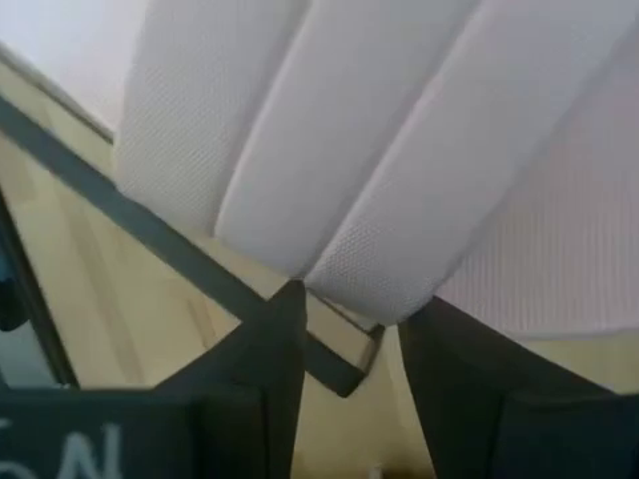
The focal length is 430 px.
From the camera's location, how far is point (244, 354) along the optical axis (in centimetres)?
6.9

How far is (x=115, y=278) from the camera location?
38.2cm

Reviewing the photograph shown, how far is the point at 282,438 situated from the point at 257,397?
28 millimetres

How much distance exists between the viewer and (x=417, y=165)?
80mm

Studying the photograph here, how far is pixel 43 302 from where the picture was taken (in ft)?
1.389

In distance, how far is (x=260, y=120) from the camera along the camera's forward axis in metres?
0.082

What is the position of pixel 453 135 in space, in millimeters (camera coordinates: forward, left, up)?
(77, -24, 18)

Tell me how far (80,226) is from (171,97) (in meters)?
0.346

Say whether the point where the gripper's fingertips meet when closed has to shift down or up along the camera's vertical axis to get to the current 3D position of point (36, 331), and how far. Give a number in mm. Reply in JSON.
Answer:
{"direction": "down", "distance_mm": 75}

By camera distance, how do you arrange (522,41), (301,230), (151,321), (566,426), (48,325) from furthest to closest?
1. (48,325)
2. (151,321)
3. (301,230)
4. (522,41)
5. (566,426)

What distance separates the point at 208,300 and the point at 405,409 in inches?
6.89

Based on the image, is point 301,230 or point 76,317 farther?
point 76,317

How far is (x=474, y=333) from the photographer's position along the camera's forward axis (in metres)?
0.079

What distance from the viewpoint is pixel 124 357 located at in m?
0.406

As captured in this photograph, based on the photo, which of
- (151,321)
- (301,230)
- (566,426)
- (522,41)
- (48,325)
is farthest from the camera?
(48,325)

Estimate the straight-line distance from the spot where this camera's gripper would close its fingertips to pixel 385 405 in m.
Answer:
0.245

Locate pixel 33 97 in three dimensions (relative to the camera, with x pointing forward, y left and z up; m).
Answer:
(0.354, 0.236, 0.117)

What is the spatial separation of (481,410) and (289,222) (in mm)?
49

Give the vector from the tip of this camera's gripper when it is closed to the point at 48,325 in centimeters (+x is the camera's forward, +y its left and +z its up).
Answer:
(32.0, 28.0, -6.8)

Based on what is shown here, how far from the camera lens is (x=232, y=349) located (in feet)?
0.231

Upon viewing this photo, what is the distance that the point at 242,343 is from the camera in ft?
0.239

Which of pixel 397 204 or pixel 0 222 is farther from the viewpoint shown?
pixel 0 222

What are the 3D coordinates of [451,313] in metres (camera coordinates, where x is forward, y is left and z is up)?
(0.088, -0.027, -0.015)

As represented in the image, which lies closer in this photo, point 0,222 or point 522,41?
point 522,41

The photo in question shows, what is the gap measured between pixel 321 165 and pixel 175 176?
32 mm

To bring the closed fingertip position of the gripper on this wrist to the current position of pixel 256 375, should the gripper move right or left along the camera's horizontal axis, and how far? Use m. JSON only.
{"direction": "left", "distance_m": 0.018}

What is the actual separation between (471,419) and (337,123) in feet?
0.181
